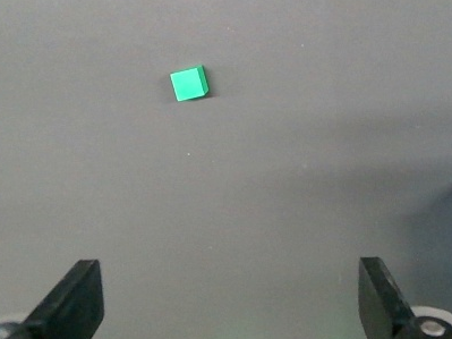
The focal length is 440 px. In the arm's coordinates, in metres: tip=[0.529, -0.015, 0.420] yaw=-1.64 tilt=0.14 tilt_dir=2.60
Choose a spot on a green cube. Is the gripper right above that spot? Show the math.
Green cube: at (189, 82)
Going straight down, the gripper lands at: (273, 98)
Offset right in the picture: about -0.103 m
Offset up in the picture: about 0.028 m
Picture right, in the arm's axes = (cos(yaw), sin(yaw)) = (cos(-1.64), sin(-1.64)) = (-0.069, -0.998)
Picture up, in the arm's axes = (-sin(yaw), cos(yaw)) = (0.998, -0.069)
Move = offset right * picture right + offset up * picture up = -0.103 * (-0.069, -0.998) + 0.028 * (0.998, -0.069) = (0.035, 0.101) m
Target = tip + move = (0.529, -0.015) + (0.035, 0.101) = (0.564, 0.086) m
Distance to move = sqrt(0.035^2 + 0.101^2) = 0.107 m
Lined up (within 0.02 m)? 0.107 >= 0.02, so no
